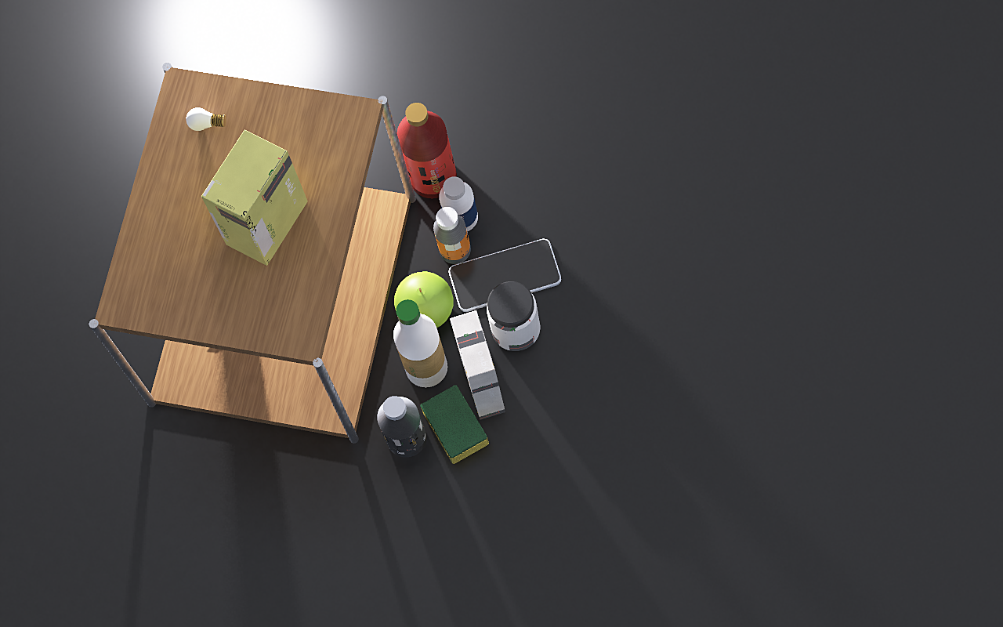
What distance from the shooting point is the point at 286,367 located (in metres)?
3.097

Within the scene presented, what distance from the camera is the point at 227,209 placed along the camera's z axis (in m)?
2.672

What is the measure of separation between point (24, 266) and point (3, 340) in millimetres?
116

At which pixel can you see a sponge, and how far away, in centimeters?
(454, 424), 303.0 centimeters

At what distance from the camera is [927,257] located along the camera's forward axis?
309.7 centimetres

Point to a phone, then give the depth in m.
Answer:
[503,268], 3.133 m

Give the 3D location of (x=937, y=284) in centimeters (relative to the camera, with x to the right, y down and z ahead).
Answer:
(61.3, -4.1, 308.2)

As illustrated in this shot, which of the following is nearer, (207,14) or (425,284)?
(425,284)

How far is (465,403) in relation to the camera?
303.9 cm

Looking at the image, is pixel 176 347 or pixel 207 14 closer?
pixel 176 347

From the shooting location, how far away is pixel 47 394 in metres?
3.128

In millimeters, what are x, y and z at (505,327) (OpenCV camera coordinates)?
(5, 20, 3012)

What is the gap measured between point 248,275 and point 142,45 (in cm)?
65.3

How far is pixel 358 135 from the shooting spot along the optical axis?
2.868 metres

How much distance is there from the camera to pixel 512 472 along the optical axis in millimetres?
3035

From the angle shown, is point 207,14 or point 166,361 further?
point 207,14

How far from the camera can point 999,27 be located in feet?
10.542

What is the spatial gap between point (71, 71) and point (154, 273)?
611 millimetres

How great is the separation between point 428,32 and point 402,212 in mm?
301
